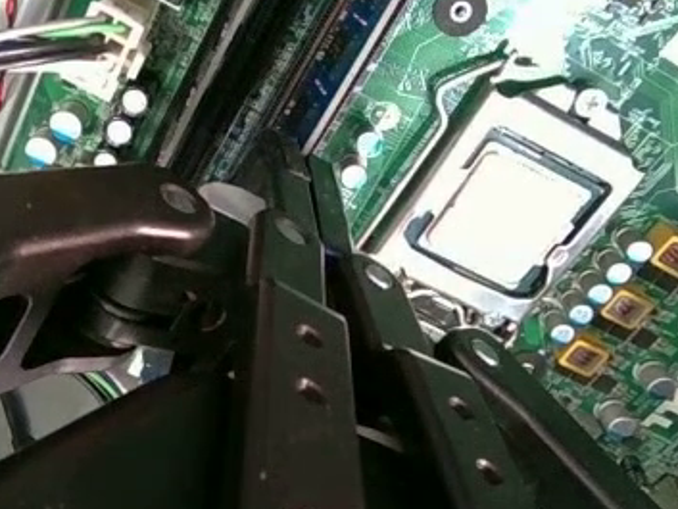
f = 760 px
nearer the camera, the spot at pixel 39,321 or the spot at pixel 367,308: the spot at pixel 39,321
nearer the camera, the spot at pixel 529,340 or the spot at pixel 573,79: the spot at pixel 573,79
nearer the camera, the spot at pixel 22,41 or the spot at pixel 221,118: the spot at pixel 22,41
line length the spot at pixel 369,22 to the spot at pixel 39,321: 4.2 in
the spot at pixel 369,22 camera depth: 6.7 in
